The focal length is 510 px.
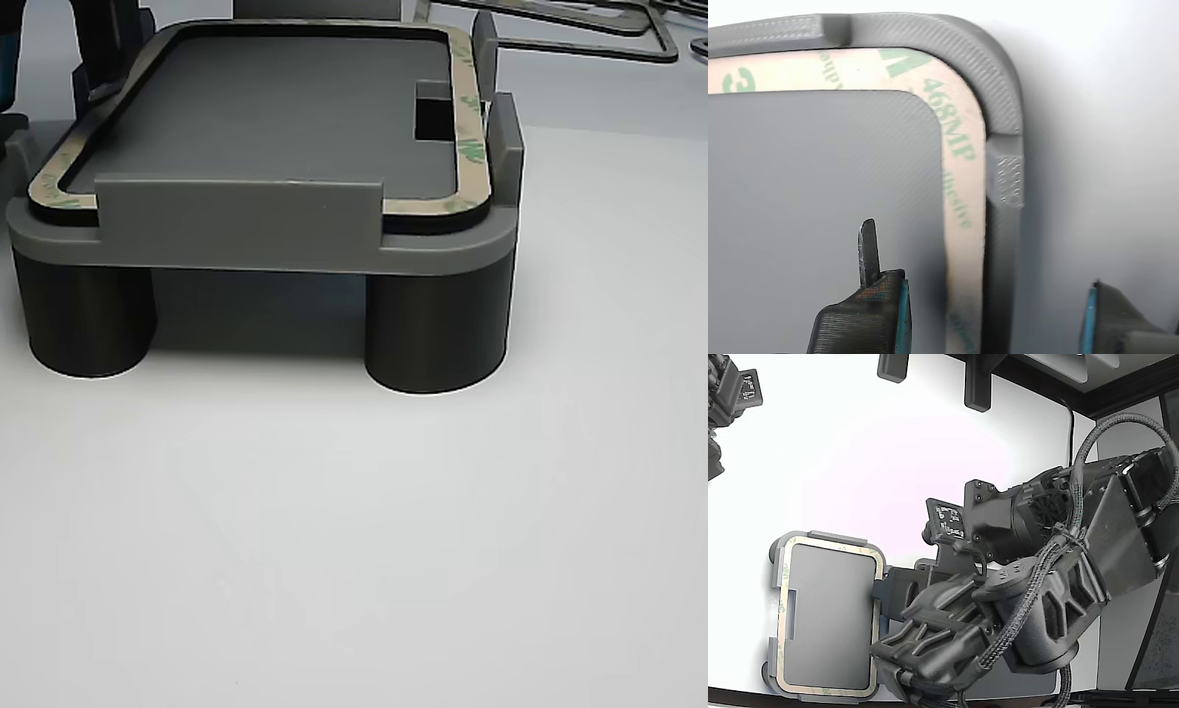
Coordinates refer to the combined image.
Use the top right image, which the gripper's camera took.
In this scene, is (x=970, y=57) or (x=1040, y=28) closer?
(x=970, y=57)

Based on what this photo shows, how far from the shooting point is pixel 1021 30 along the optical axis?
168mm

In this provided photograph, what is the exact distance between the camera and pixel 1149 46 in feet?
0.54

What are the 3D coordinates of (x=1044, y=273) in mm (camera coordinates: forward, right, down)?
(201, 37, 34)

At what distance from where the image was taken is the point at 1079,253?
7.69 inches

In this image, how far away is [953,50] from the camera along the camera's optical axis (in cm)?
12.0

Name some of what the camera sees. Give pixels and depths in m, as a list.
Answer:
- holder (1002, 110): 0.125 m

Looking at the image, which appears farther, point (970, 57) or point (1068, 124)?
point (1068, 124)

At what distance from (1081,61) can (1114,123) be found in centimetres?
2.6

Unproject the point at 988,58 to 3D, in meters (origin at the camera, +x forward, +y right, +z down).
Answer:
(0.120, 0.009, -0.032)

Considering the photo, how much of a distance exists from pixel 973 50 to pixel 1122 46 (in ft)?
0.24

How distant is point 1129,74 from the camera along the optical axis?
168 mm

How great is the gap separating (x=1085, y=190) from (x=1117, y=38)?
59mm

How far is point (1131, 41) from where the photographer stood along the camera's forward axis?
0.16 meters

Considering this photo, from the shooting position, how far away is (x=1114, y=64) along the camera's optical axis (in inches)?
6.61

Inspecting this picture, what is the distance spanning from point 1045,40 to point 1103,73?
0.02 meters

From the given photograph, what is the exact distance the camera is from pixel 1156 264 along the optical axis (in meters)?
0.19
